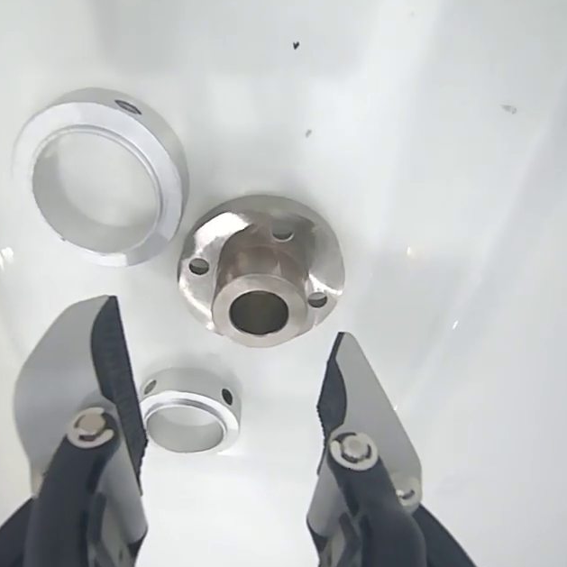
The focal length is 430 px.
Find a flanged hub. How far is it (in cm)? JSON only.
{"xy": [260, 272], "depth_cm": 12.6}
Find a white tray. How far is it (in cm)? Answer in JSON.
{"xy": [471, 132], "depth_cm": 11.6}
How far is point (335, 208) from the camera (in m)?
0.133
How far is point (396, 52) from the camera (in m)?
0.104
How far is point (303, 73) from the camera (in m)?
0.109
